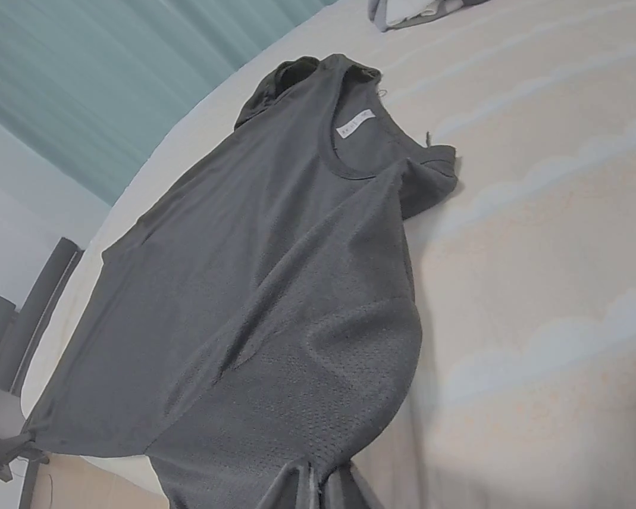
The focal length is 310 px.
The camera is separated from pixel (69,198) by 205 cm.
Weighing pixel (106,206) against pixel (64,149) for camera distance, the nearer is pixel (64,149).
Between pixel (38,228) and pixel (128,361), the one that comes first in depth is pixel (128,361).
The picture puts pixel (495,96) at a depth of 18 cm.
